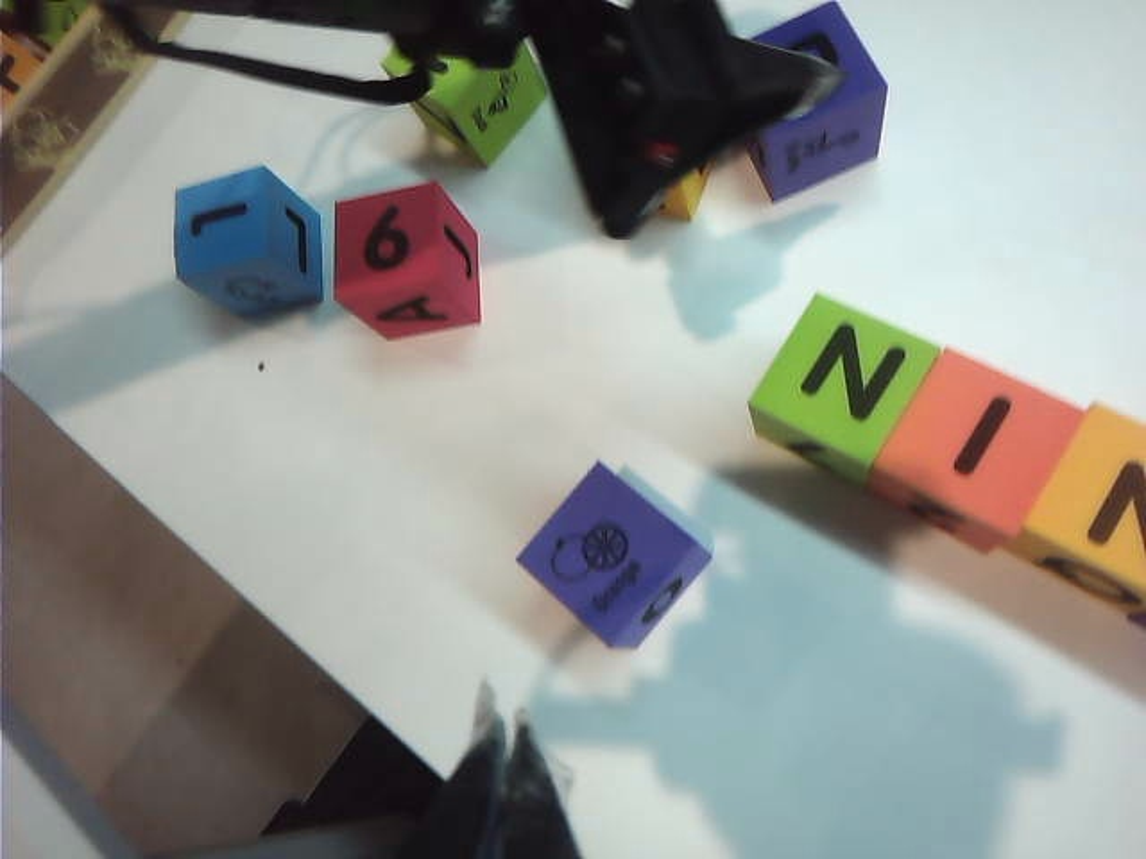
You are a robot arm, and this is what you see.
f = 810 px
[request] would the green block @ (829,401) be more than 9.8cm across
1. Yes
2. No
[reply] 2.
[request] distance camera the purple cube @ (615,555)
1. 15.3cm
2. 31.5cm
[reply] 2.
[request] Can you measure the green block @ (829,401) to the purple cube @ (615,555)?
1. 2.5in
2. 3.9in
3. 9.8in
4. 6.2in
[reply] 2.
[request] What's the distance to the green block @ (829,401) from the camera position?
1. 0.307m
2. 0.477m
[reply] 1.
